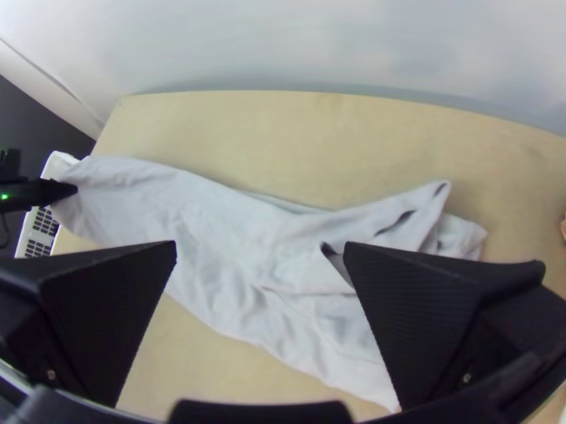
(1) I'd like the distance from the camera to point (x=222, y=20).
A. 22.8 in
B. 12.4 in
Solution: B
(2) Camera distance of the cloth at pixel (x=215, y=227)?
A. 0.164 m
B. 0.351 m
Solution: B
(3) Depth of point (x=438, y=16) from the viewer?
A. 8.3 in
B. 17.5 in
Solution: A
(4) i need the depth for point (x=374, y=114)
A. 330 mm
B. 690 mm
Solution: A
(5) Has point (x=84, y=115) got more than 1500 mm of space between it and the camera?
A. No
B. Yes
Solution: A
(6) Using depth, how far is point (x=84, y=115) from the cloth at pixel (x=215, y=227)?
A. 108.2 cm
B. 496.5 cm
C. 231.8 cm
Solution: A
